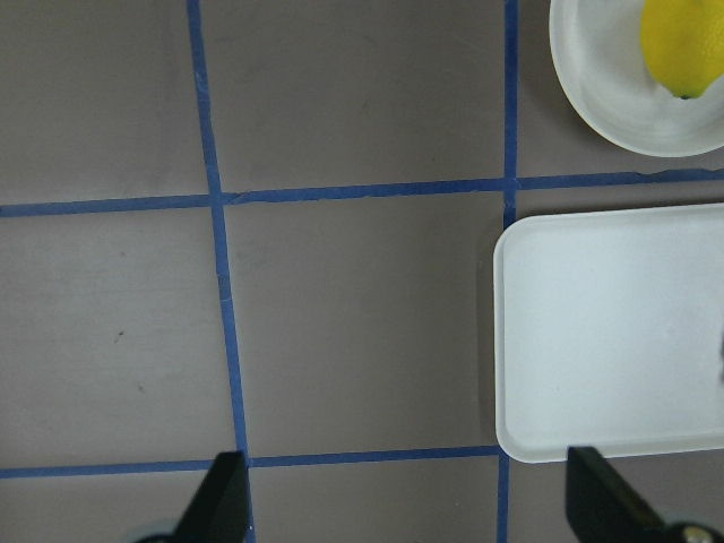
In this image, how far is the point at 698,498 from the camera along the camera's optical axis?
0.49 metres

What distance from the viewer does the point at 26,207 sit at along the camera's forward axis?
423mm

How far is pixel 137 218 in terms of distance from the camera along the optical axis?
1.399 ft

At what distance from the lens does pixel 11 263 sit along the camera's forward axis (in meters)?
0.43

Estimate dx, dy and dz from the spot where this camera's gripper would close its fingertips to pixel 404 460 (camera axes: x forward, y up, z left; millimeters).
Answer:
(321, -117, -22)

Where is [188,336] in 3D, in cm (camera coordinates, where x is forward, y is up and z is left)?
(45.0, -5.9, 15.5)

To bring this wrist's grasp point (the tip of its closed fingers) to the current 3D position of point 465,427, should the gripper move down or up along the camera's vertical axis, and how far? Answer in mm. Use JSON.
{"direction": "down", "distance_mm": 84}

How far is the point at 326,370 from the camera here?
1.507 feet

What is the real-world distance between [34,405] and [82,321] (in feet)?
0.31

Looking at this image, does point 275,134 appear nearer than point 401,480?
Yes

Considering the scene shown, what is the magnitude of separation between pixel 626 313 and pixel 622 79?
0.631 ft

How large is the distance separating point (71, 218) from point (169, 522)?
0.29 metres

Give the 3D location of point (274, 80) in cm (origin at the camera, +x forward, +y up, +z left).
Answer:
(40.3, 14.4, 7.3)

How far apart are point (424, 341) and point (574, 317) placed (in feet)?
0.42

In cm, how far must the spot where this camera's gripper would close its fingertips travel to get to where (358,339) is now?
29.4

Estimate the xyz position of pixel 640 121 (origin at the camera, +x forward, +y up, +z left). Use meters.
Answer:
(0.409, 0.115, -0.213)

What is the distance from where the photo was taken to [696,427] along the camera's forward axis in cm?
47.5

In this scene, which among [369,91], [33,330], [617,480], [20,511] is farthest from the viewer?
[20,511]

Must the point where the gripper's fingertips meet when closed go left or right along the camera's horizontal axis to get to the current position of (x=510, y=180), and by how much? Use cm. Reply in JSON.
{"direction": "right", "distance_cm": 10.4}

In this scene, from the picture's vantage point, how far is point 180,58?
39.9 centimetres

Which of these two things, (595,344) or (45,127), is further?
(595,344)

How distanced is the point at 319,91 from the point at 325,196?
3.20 inches

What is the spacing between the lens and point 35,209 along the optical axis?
42.3cm

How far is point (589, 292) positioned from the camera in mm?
444

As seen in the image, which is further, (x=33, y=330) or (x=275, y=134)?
(x=33, y=330)

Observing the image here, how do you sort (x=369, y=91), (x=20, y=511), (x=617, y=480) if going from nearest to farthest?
(x=617, y=480)
(x=369, y=91)
(x=20, y=511)

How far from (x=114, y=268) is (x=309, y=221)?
0.17 m
